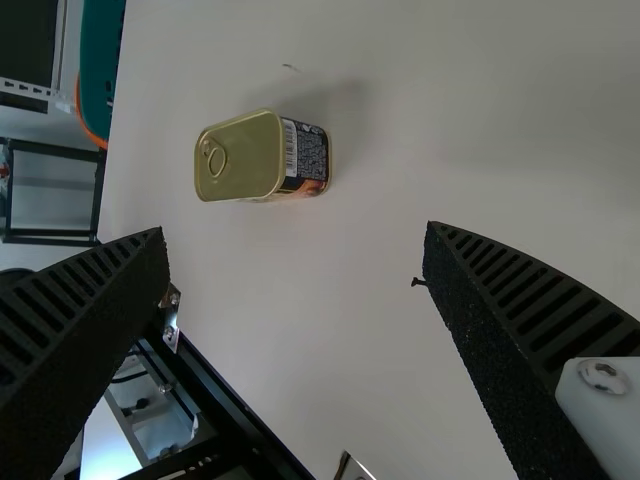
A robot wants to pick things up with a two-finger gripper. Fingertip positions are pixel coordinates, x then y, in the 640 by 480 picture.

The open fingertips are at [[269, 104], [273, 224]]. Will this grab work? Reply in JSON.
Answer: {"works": true}

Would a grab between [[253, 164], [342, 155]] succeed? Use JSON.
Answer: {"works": false, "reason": "finger_hits_object"}

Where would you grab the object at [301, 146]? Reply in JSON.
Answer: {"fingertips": [[265, 221], [276, 105]]}

